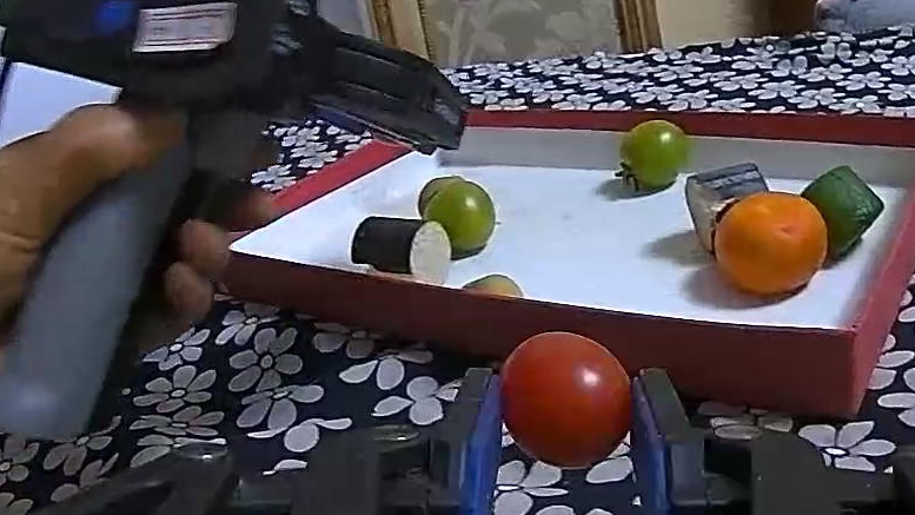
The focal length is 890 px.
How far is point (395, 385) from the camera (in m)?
0.326
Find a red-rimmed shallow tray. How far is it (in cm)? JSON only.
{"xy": [608, 259], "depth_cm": 39.5}
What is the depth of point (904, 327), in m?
0.301
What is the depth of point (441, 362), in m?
0.338
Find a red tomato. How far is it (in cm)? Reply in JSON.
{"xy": [562, 387], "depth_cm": 13.4}
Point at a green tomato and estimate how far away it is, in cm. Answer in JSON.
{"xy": [457, 206], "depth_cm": 42.3}
